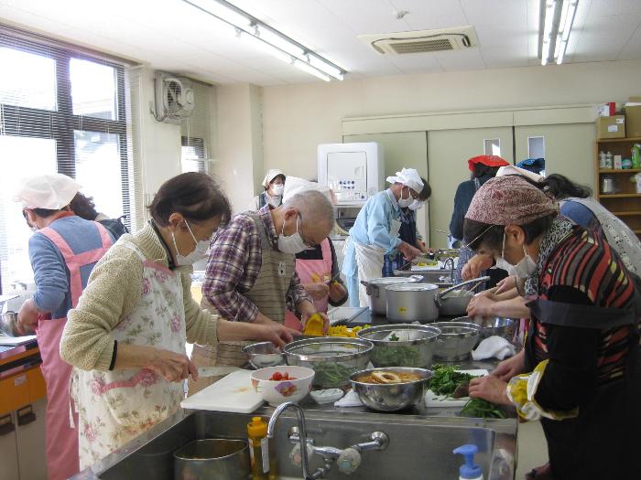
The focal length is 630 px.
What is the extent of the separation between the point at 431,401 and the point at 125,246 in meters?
0.97

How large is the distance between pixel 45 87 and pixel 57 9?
88 cm

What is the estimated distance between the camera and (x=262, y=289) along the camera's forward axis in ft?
8.27

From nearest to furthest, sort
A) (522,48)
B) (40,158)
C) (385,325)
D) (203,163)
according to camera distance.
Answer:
(385,325) → (40,158) → (522,48) → (203,163)

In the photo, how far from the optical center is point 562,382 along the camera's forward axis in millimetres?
1403

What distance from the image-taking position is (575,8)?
14.7ft

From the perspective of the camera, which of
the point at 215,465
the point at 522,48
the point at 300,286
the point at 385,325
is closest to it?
the point at 215,465

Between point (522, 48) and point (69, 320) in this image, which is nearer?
point (69, 320)

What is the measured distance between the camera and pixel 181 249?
1.93 meters

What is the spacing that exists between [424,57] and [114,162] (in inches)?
123

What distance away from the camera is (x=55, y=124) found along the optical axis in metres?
5.02

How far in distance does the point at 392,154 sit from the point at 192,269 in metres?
5.43

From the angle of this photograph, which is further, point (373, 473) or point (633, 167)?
point (633, 167)

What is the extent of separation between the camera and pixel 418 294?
2.78 meters

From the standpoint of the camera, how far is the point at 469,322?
2416 millimetres

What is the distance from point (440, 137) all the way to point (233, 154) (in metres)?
2.41

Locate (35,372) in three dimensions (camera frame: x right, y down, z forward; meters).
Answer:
(-1.46, 0.68, 3.24)

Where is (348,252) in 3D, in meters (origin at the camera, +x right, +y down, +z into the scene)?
(0.24, 0.11, 5.36)

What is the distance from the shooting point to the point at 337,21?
4863 mm

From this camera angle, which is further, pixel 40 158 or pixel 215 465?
pixel 40 158

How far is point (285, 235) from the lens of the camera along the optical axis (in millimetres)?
2453

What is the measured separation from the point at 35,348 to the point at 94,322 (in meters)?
1.82

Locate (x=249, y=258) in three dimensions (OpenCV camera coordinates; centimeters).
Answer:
(-27, 7, 244)
